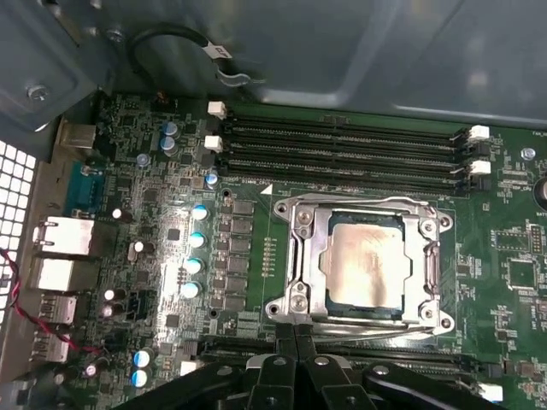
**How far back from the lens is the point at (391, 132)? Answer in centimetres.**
~20.0 cm.

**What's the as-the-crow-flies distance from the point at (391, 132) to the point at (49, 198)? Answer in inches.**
~7.4 in.

